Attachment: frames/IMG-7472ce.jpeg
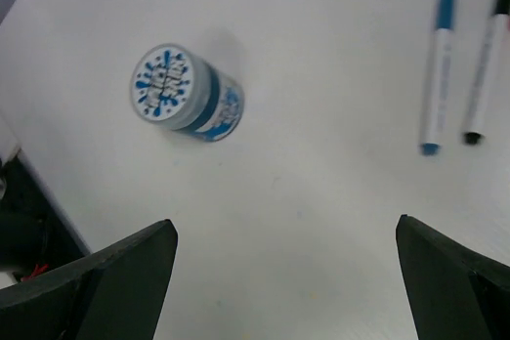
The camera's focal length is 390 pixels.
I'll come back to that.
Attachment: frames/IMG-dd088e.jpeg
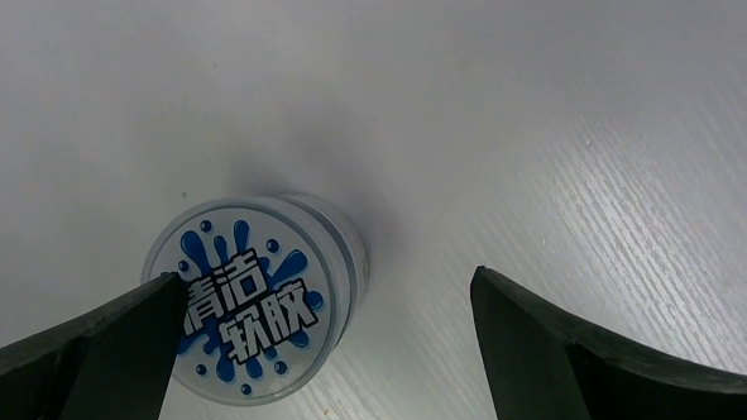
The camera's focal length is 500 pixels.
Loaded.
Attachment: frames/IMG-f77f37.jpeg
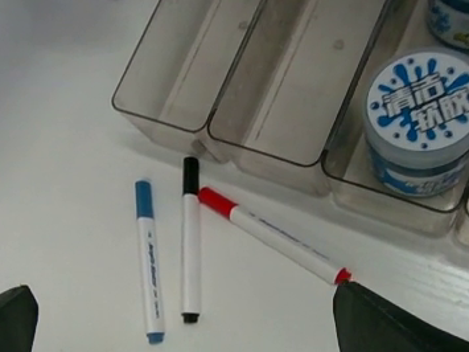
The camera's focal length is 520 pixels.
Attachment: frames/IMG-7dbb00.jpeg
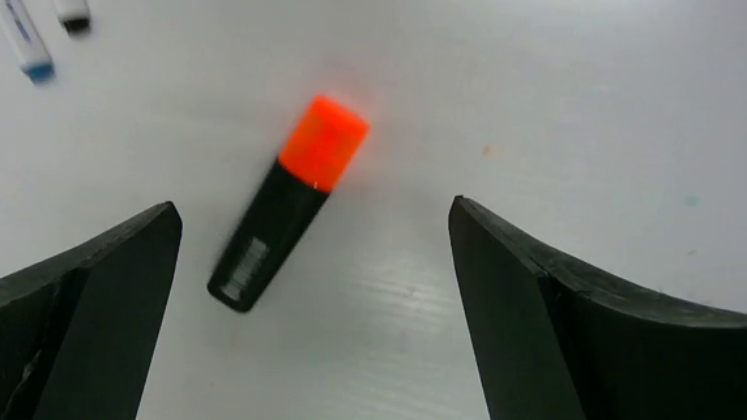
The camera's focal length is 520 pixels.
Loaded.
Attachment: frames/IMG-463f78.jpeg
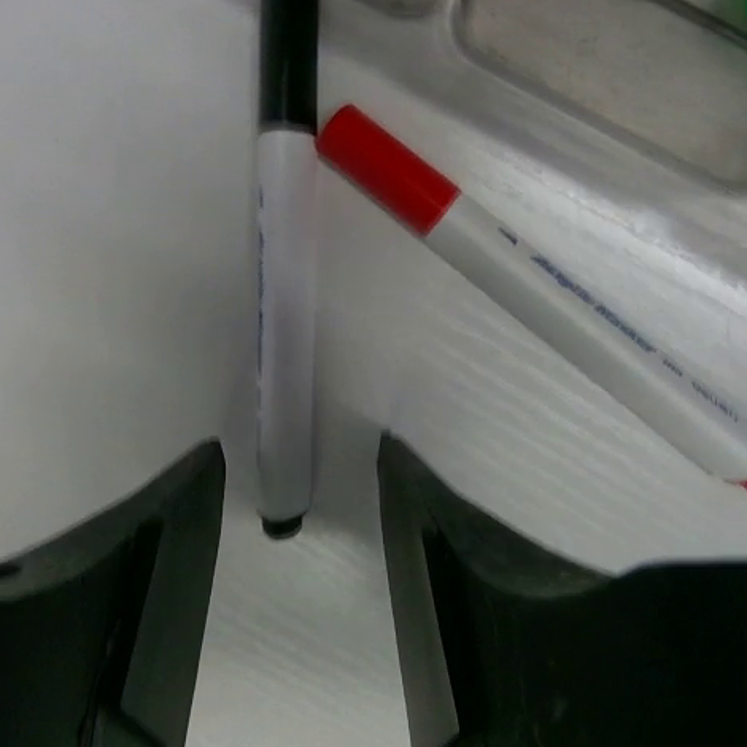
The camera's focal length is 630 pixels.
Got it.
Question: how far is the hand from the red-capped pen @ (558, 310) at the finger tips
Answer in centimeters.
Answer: 7 centimeters.

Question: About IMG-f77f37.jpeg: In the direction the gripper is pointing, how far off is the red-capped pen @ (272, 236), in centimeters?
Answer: 14 centimeters.

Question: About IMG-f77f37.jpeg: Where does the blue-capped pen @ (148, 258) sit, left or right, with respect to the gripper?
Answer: Left.

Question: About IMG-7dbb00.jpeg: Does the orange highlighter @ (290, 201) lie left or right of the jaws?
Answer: Left.

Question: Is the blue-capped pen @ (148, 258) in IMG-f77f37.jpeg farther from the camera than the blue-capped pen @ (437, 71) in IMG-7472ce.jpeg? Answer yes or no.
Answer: Yes.

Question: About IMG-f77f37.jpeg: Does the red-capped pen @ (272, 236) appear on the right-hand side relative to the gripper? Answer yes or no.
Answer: Yes.

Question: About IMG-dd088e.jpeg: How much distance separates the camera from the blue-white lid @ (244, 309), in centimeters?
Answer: 15 centimeters.

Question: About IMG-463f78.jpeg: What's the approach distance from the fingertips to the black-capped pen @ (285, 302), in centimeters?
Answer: 2 centimeters.

